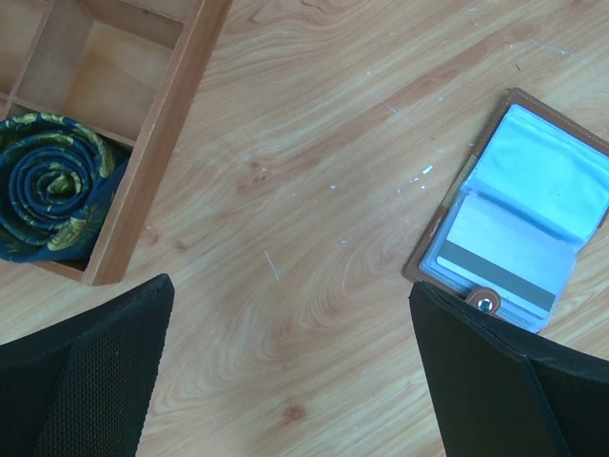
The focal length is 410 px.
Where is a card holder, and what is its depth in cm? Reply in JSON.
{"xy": [525, 207], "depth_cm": 28.5}
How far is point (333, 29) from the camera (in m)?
0.305
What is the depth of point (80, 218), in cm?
21.9
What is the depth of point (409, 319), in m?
0.291
